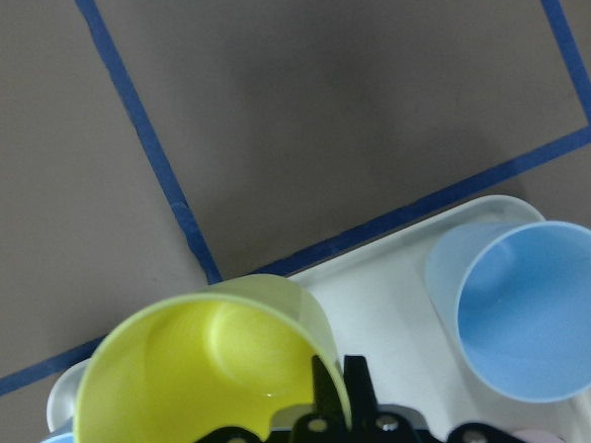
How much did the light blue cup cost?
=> The photo can't tell me its price.
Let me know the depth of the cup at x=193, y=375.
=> 20.0 cm
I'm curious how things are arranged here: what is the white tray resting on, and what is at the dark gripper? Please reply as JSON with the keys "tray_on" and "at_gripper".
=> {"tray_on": "grey-brown surface", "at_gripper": "yellow cup"}
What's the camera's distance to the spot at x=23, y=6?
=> 25.9 cm
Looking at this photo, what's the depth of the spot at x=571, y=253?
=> 21.1 cm
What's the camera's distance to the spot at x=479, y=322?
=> 26.1 cm
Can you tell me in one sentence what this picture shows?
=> A view from above of a yellow cup by a dark gripper and a light blue cup over a white tray, on a grey-brown surface marked with blue lines.
